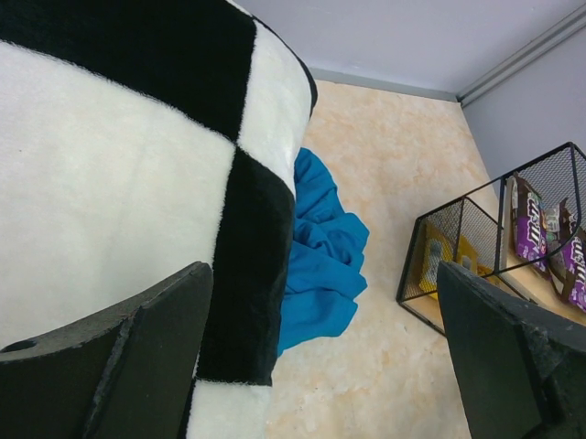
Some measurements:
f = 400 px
| range delta the shelf at pixel (515, 239) minus the spot at pixel (195, 275) | 304 millimetres |
| camera range to the cloth at pixel (323, 256) | 439 millimetres |
| the spot at pixel (339, 50) z-depth | 635 millimetres |
